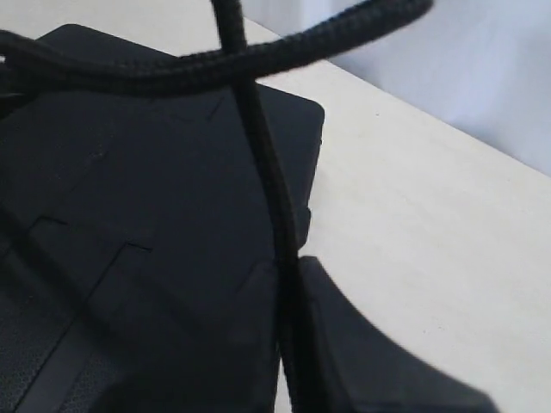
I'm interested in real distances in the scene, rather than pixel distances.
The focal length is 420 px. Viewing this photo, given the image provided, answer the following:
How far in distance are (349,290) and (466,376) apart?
9.8 centimetres

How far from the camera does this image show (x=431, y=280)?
32.6 cm

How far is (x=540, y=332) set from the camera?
0.34 m

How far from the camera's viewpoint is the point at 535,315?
35.5 cm

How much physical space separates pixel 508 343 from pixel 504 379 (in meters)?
0.03

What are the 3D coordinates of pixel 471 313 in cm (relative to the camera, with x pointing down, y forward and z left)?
(9.5, 32.7, -15.0)

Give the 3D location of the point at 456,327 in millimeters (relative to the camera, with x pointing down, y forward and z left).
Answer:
(101, 312, -133)

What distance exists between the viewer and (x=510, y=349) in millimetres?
322

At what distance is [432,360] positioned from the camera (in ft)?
0.93

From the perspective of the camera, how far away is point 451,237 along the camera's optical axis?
14.37 inches

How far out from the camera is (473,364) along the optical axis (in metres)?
0.30

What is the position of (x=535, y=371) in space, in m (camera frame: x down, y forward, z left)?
(0.135, 0.318, -0.194)

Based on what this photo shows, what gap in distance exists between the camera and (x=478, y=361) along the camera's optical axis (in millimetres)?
303

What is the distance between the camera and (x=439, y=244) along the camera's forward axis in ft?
1.16
